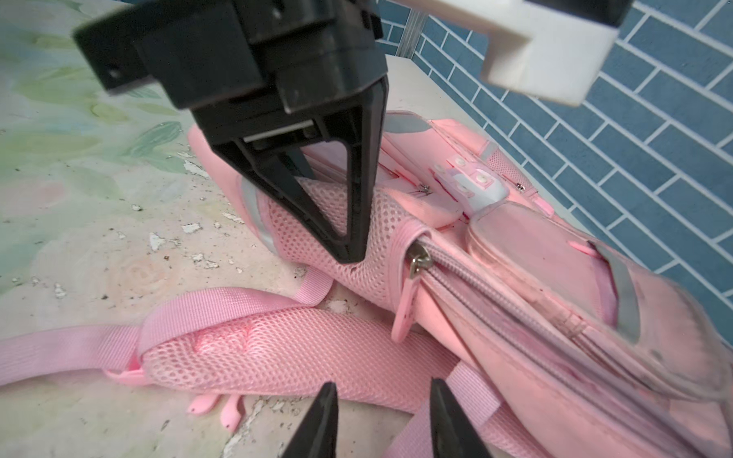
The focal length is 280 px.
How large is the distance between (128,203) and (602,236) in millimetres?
665

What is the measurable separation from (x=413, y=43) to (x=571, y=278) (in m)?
0.755

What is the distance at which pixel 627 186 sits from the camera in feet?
1.446

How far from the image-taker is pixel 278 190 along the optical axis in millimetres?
116

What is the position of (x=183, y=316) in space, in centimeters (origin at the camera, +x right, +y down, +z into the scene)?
(-10.5, 4.8, 16.3)

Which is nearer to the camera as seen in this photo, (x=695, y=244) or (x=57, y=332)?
(x=57, y=332)

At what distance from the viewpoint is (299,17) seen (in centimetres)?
6.8

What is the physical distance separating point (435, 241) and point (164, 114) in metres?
0.326

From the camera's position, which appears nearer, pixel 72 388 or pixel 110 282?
pixel 72 388

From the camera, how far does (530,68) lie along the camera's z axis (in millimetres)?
85

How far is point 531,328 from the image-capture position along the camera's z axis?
11.6 cm

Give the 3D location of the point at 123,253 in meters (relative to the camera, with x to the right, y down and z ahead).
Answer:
(-0.171, 0.017, 0.203)

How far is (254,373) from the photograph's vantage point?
16.3 cm

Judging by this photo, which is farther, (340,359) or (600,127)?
(600,127)

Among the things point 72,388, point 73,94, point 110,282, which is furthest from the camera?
point 73,94

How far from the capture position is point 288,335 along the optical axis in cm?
18.1

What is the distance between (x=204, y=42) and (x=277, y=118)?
0.025 metres

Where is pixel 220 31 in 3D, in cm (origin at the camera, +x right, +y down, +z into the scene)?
(-3.6, -4.5, 7.1)

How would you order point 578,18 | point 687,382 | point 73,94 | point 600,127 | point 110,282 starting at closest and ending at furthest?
1. point 578,18
2. point 687,382
3. point 110,282
4. point 73,94
5. point 600,127

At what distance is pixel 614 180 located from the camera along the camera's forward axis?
455 mm

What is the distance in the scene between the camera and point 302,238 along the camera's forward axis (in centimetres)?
14.5

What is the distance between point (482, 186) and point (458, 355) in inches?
7.71

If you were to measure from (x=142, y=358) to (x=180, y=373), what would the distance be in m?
0.020
